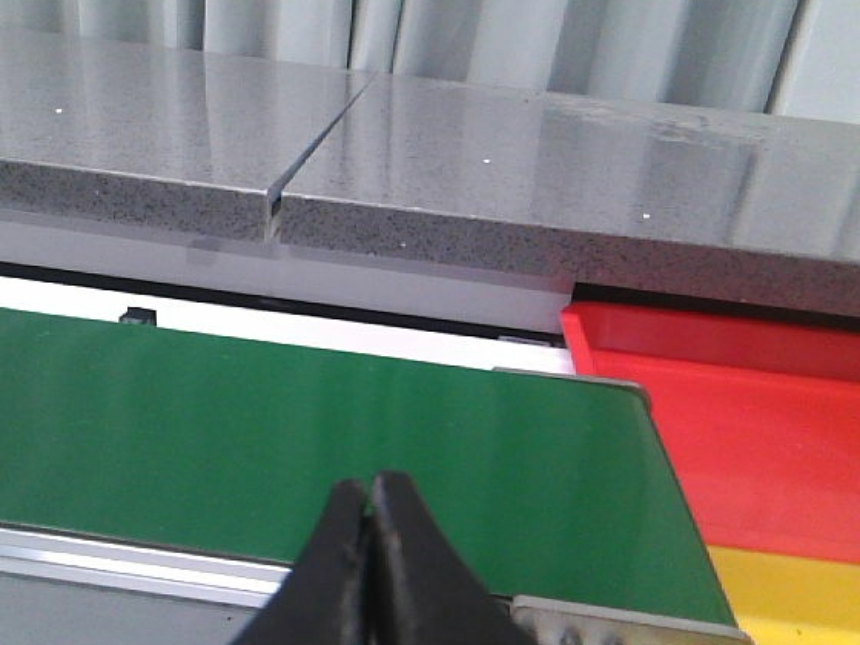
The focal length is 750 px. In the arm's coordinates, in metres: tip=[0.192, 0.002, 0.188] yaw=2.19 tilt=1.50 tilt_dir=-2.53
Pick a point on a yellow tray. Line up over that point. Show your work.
Yellow tray: at (796, 604)
Going straight down, the gripper lands: below the image
Gap right in the image: about 0.200 m
Gap up in the image: about 0.163 m
Image right, in the arm's axes = (cos(yaw), sin(yaw)) = (cos(2.19), sin(2.19)) = (-0.580, 0.814)
Image up, in the arm's axes = (-sin(yaw), cos(yaw)) = (-0.814, -0.580)
Move = gap right * image right + gap up * image up = 0.200 * (-0.580, 0.814) + 0.163 * (-0.814, -0.580) = (-0.249, 0.068) m
Target = tip + move = (0.192, 0.002) + (-0.249, 0.068) = (-0.057, 0.070) m
Distance to move = sqrt((-0.249)^2 + 0.068^2) = 0.258 m
Lined up before moving (within 0.02 m)? 0.258 >= 0.02, so no
